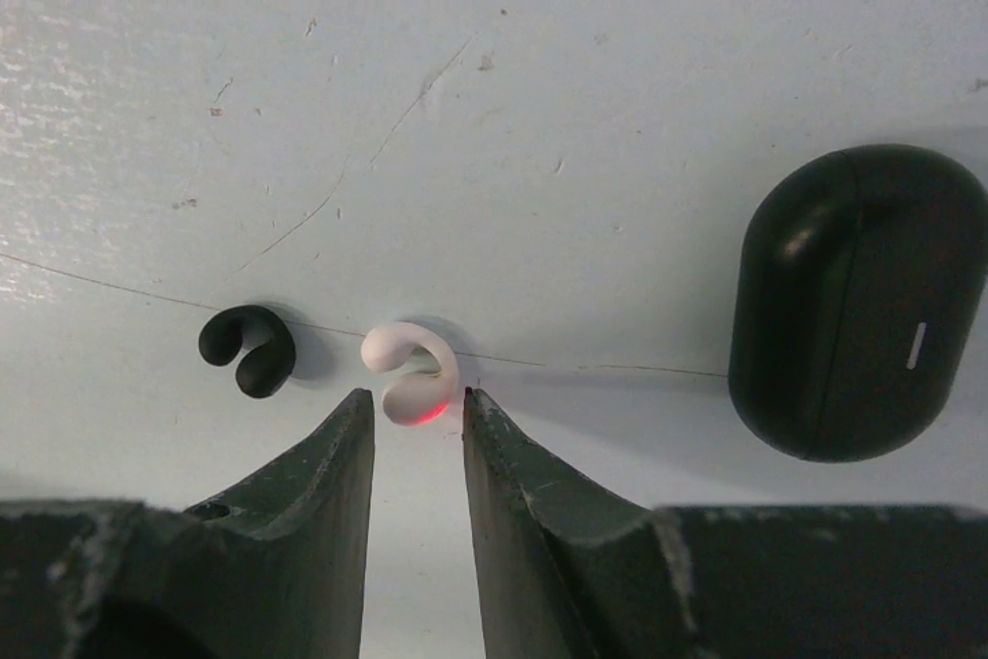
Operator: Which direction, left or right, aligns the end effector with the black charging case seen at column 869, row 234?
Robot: Right!
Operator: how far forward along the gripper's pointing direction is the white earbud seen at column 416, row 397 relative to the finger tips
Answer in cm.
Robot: About 0.5 centimetres.
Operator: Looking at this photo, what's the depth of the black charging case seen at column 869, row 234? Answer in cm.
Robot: About 10.1 centimetres from the camera.
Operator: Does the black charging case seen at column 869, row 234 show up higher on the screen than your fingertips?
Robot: Yes.
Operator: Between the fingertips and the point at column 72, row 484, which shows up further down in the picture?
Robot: The point at column 72, row 484 is further down in the picture.
